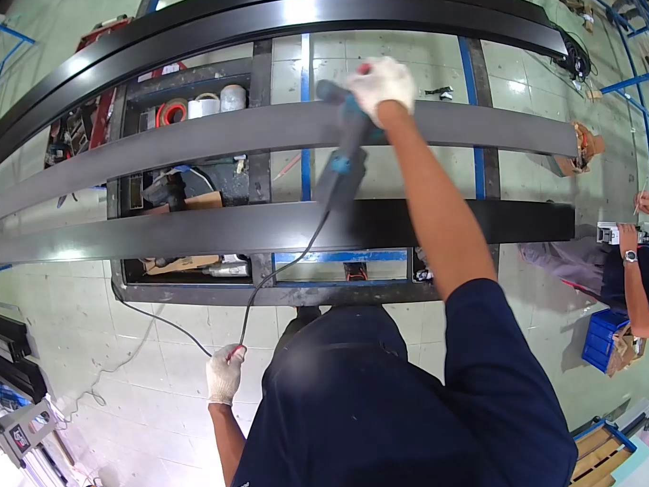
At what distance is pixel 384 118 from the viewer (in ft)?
1.339

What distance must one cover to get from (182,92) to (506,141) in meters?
0.895

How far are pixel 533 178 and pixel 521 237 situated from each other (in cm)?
115.3

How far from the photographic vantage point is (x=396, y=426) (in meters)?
0.226

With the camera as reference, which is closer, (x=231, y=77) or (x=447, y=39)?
(x=231, y=77)

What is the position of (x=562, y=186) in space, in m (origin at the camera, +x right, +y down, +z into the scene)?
(1.506, -0.375, 1.376)

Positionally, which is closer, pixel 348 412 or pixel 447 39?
pixel 348 412

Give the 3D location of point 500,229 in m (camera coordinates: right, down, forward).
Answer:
(0.404, -0.034, 0.584)

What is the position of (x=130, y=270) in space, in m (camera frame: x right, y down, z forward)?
(-0.578, 0.075, 0.725)

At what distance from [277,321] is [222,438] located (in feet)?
3.404

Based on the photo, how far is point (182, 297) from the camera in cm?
69.7

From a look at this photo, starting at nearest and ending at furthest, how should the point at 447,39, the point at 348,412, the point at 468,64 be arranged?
the point at 348,412
the point at 468,64
the point at 447,39

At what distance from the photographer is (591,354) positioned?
4.566 feet

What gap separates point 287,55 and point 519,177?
4.792 ft

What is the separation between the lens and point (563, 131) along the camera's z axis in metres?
0.576

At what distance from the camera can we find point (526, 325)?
146.2 cm

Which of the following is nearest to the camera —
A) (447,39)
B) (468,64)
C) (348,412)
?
(348,412)

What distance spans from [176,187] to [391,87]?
629mm

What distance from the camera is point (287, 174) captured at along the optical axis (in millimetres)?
1393

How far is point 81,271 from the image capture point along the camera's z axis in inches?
56.64

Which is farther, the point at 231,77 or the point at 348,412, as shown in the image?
the point at 231,77

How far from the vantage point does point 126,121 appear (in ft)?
2.201

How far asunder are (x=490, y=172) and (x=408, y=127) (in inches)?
15.55
